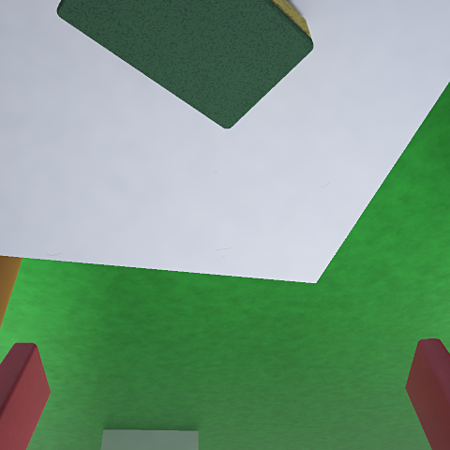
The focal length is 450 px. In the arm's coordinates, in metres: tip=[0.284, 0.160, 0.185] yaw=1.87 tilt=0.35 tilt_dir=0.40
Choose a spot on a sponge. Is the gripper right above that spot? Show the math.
Sponge: pixel (200, 46)
Where the gripper would land: (215, 14)
Gap right in the picture ≈ -0.008 m
Gap up in the picture ≈ -0.014 m
Picture right, in the arm's axes = (cos(yaw), sin(yaw)) = (cos(1.87), sin(1.87)) = (-0.295, 0.956)
Picture up, in the arm's axes = (-sin(yaw), cos(yaw)) = (-0.956, -0.295)
Move = gap right × picture right + gap up × picture up = -0.008 × (-0.295, 0.956) + (-0.014) × (-0.956, -0.295) = (0.016, -0.004) m
New position = tip + move = (0.284, 0.160) + (0.016, -0.004) = (0.300, 0.156) m
Distance to move = √(0.016² + (-0.004)²) = 0.016 m
Lined up (within 0.02 m)? 0.016 < 0.02, so yes
